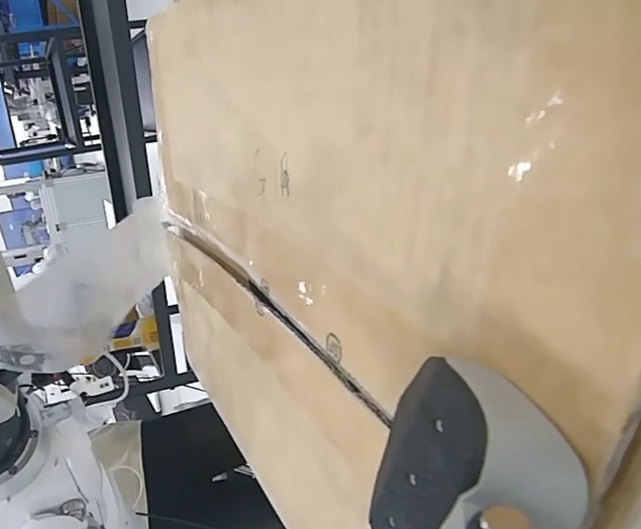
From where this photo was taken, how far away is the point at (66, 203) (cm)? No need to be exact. about 312 cm
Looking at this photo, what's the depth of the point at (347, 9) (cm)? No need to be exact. about 12 cm
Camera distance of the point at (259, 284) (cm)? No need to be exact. about 20 cm
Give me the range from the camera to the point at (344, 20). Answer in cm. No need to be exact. about 12 cm
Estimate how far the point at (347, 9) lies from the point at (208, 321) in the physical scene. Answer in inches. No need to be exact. about 8 in
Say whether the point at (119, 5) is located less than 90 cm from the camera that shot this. yes
